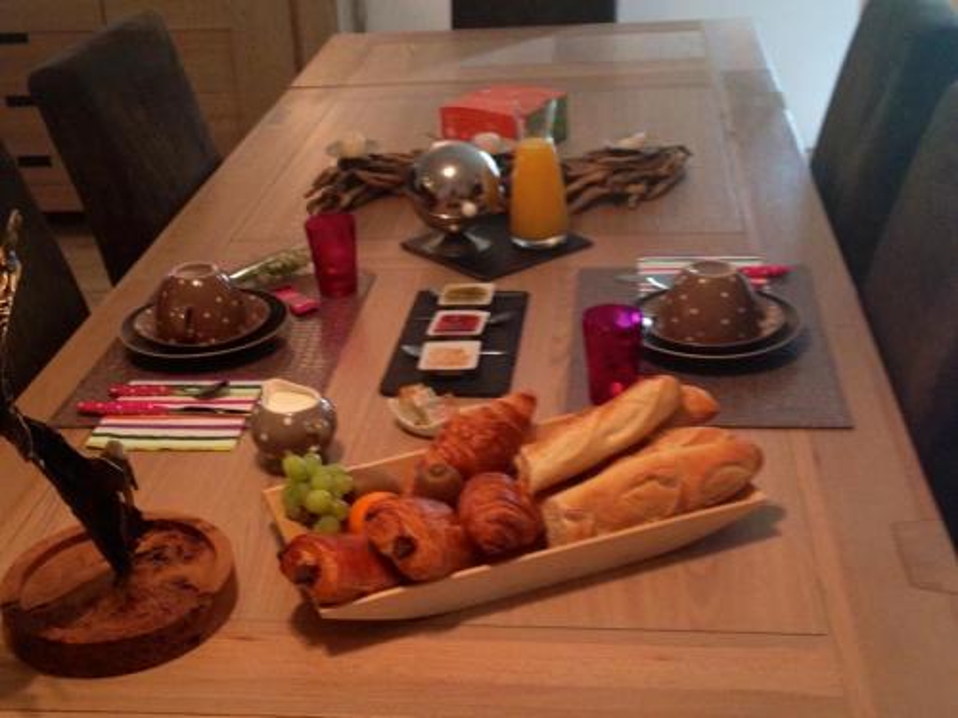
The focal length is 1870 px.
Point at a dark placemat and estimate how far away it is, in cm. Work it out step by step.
Pixel: (267, 360)
Opposite edges: (60, 406), (355, 318)
Size in pixels = sqrt((355 - 60)^2 + (406 - 318)^2) = 308 px
Physical size ≈ 44.1 cm
Depth = focal length * physical size / size in pixels = 1870 * 44.1 / 308 = 267.8 cm
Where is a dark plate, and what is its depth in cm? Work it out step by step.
Pixel: (207, 351)
Opposite edges: (123, 345), (284, 324)
Size in pixels = sqrt((284 - 123)^2 + (345 - 324)^2) = 162 px
Physical size ≈ 23.4 cm
Depth = focal length * physical size / size in pixels = 1870 * 23.4 / 162 = 270.1 cm
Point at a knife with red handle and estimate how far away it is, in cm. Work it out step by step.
Pixel: (150, 408)
Opposite edges: (77, 408), (248, 410)
Size in pixels = sqrt((248 - 77)^2 + (410 - 408)^2) = 171 px
Physical size ≈ 23.0 cm
Depth = focal length * physical size / size in pixels = 1870 * 23.0 / 171 = 251.5 cm
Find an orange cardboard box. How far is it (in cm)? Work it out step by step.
Pixel: (501, 112)
Opposite edges: (439, 117), (566, 104)
Size in pixels = sqrt((566 - 439)^2 + (117 - 104)^2) = 128 px
Physical size ≈ 24.0 cm
Depth = focal length * physical size / size in pixels = 1870 * 24.0 / 128 = 350.6 cm
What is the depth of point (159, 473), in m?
2.382
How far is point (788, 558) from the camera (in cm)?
217.6
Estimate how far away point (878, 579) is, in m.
2.132
